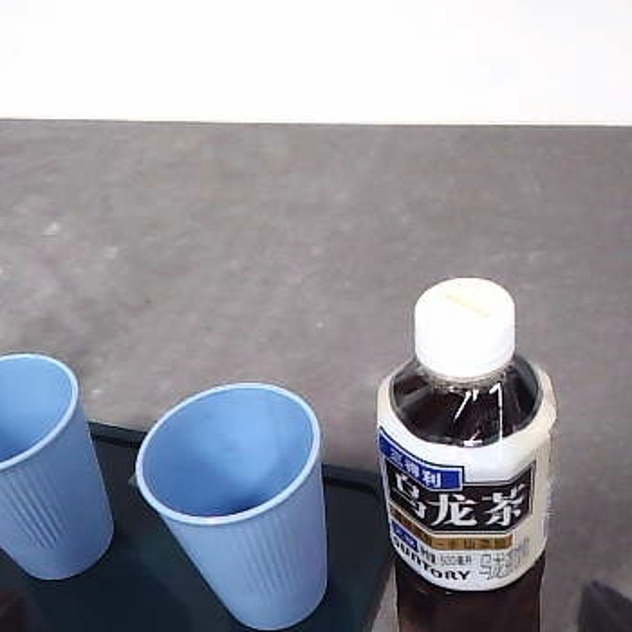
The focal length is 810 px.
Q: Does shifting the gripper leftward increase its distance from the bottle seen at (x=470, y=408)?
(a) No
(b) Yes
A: (b)
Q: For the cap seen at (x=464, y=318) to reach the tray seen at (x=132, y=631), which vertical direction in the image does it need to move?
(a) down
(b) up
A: (a)
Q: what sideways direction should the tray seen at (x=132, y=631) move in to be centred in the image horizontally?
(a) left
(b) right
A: (b)
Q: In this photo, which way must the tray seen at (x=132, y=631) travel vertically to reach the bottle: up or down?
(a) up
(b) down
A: (a)
